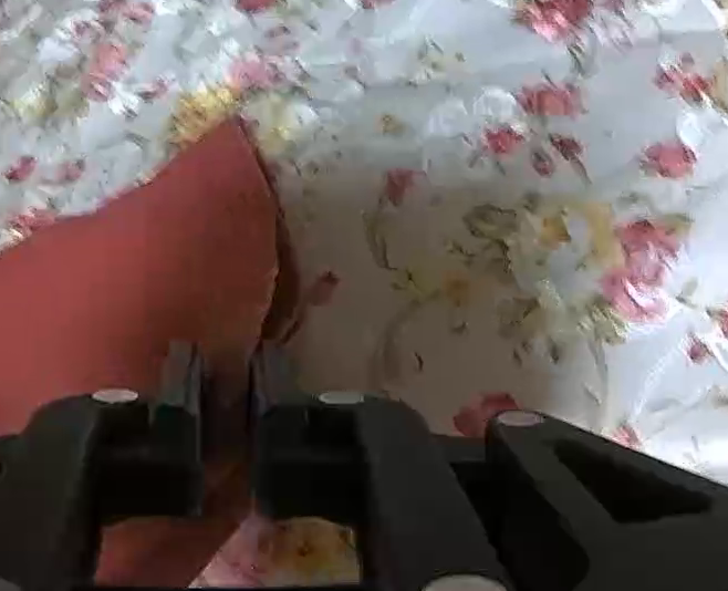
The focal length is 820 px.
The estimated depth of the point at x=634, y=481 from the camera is 8 cm.
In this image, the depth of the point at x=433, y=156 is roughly 21 cm.
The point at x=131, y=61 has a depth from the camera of 28 cm.
